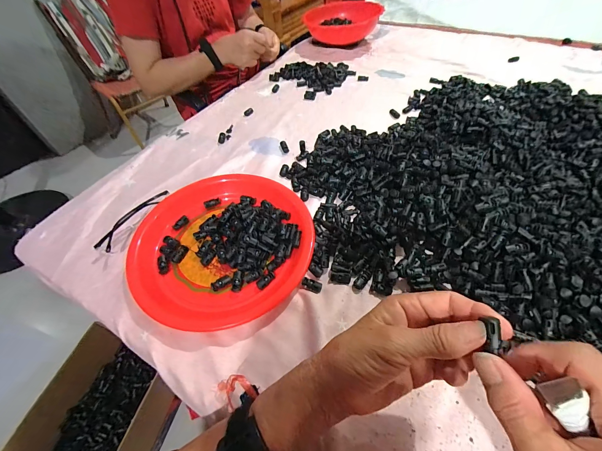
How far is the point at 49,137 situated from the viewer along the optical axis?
1.295 m

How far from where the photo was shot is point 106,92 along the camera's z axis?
1274 millimetres

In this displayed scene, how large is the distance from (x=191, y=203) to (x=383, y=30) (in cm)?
87.5

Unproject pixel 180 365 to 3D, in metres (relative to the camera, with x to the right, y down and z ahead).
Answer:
(-0.141, 0.164, 0.321)

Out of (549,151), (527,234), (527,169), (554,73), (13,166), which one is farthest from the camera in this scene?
(13,166)

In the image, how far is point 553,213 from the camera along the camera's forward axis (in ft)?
1.277

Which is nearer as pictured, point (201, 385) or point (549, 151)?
point (201, 385)

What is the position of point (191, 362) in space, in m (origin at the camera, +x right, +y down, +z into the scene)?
(-0.128, 0.161, 0.322)

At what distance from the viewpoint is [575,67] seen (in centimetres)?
66.2

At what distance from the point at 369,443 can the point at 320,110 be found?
0.600m

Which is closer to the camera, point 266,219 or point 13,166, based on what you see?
point 266,219

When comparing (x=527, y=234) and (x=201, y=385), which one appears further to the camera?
(x=527, y=234)

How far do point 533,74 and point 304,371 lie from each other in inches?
33.48

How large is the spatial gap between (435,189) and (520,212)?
10.6 centimetres

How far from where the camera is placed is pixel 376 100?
0.645 meters

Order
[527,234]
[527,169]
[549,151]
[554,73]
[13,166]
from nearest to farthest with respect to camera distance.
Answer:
[527,234]
[527,169]
[549,151]
[554,73]
[13,166]

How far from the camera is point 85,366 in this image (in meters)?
0.674

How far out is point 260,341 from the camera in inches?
13.06

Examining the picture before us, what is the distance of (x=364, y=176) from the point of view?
458 mm

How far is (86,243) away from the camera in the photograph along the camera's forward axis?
431 millimetres

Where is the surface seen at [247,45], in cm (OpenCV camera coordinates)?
(-13.3, -44.9, 68.5)

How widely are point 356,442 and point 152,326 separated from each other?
0.875 ft

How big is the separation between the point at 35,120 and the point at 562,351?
68.72 inches
